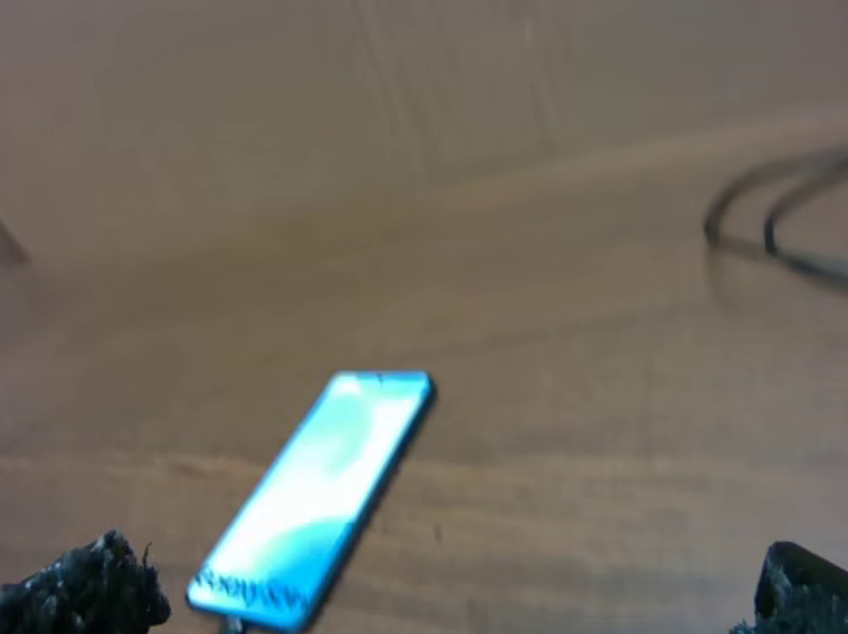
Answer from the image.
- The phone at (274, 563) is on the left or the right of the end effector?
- Left.
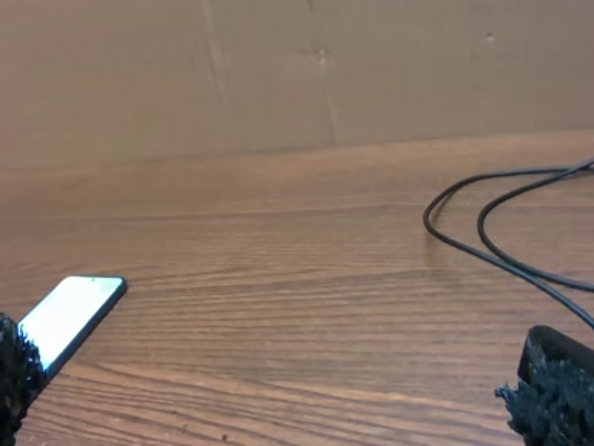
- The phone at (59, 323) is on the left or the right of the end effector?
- Left.
